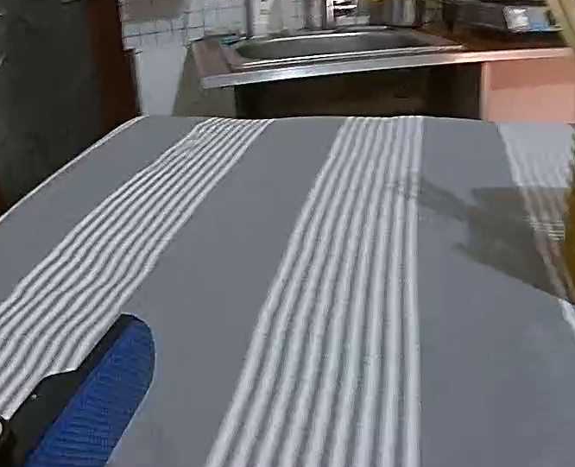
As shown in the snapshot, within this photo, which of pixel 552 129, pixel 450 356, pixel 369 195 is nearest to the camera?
pixel 450 356

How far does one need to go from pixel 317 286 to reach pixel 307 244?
0.053 metres

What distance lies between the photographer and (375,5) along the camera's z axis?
4.838 ft

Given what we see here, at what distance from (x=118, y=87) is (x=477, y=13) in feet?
3.422

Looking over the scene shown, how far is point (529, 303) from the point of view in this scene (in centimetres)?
29.5

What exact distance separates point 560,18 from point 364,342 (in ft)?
0.739

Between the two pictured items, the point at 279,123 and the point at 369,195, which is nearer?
the point at 369,195

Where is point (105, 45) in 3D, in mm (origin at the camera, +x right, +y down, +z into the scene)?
(-547, -529, 1430)

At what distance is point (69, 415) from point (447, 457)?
177 millimetres

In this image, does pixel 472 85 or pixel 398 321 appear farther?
pixel 472 85

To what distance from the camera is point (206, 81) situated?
3.190 feet

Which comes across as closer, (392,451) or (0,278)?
(392,451)

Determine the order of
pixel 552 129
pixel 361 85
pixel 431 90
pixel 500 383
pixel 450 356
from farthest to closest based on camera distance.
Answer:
1. pixel 431 90
2. pixel 361 85
3. pixel 552 129
4. pixel 450 356
5. pixel 500 383

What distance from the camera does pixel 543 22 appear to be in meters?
1.118

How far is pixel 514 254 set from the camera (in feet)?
1.120

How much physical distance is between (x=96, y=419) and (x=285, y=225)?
31.8 centimetres

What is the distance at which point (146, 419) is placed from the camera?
24.2 cm

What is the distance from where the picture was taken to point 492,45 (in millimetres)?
1093

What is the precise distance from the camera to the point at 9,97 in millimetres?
1447

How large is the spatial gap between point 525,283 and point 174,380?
0.710 feet

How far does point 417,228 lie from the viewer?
38.5cm

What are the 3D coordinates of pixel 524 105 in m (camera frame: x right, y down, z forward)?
(0.576, -0.308, 1.185)

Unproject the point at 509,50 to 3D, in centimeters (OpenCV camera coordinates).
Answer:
(48.5, -40.0, 105.0)
